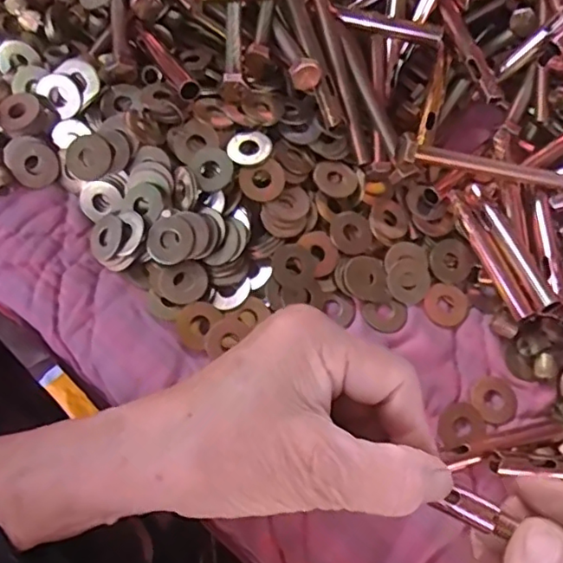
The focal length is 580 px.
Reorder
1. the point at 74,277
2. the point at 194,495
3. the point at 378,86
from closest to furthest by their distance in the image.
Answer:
the point at 194,495
the point at 74,277
the point at 378,86

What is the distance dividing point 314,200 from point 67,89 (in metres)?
0.152

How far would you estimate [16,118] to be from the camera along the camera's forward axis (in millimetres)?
316

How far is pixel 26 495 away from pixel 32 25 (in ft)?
0.896

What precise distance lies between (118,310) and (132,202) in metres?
0.059

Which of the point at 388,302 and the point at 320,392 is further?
the point at 388,302

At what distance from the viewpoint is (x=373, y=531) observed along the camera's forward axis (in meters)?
0.276

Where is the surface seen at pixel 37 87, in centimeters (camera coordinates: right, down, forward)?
(-13.5, -10.8, 32.3)

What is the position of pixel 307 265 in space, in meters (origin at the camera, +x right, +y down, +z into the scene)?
(0.014, -0.009, 0.314)

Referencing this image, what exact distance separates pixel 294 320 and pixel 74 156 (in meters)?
0.177

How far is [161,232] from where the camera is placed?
30.2 cm

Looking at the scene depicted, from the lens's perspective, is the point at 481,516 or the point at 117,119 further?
the point at 117,119

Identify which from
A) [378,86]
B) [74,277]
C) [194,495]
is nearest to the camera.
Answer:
[194,495]

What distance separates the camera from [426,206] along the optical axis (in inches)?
13.44

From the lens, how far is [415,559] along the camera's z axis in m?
0.273

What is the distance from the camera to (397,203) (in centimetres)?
34.0

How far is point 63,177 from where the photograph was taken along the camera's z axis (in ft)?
1.059

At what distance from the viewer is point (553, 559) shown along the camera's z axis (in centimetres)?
19.0

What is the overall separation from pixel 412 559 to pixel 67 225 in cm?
24.4

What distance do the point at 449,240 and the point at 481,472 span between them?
0.127m

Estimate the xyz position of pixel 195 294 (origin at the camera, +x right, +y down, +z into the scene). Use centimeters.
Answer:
(-4.5, 0.7, 30.1)

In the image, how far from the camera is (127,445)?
19.4 centimetres
